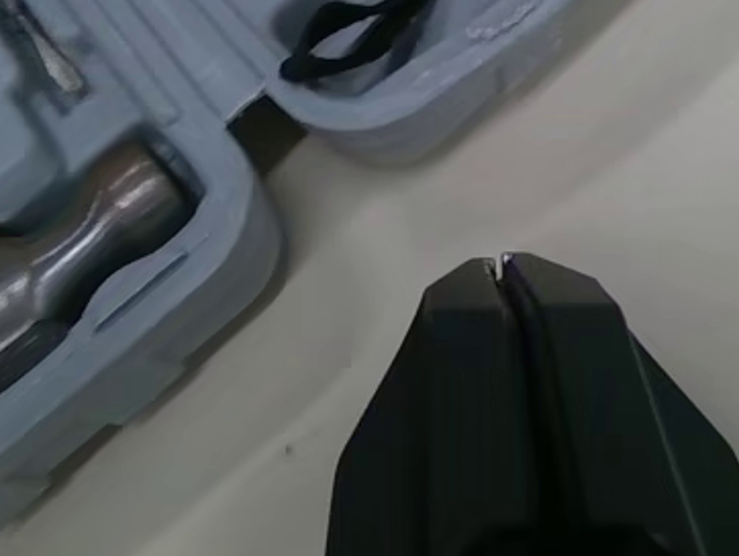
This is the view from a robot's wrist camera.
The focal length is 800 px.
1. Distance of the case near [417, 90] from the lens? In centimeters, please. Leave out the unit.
10.8
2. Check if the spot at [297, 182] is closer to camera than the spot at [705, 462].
no
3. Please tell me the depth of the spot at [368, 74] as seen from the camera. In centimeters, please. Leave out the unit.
11.9
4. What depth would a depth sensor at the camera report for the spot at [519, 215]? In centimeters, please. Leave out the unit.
11.8
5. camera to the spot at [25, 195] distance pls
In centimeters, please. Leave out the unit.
12.6
